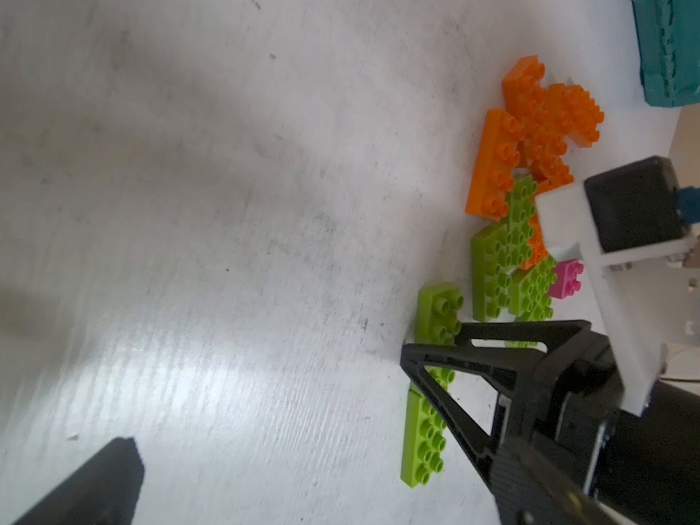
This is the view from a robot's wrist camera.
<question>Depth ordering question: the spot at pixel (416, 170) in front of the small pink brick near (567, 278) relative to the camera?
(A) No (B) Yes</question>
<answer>(B)</answer>
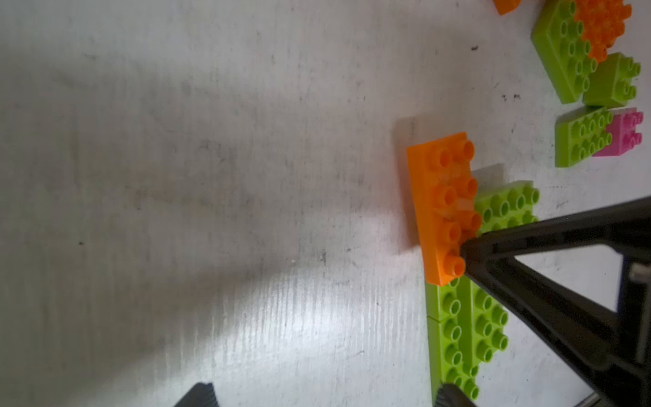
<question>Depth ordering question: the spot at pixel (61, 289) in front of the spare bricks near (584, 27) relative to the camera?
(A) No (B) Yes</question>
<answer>(B)</answer>
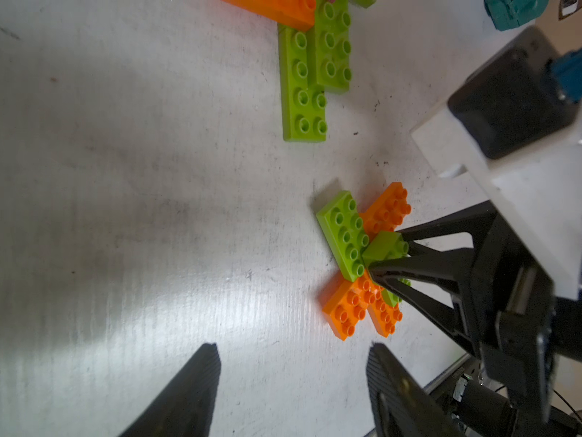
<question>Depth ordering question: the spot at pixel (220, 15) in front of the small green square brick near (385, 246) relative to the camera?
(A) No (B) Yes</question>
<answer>(B)</answer>
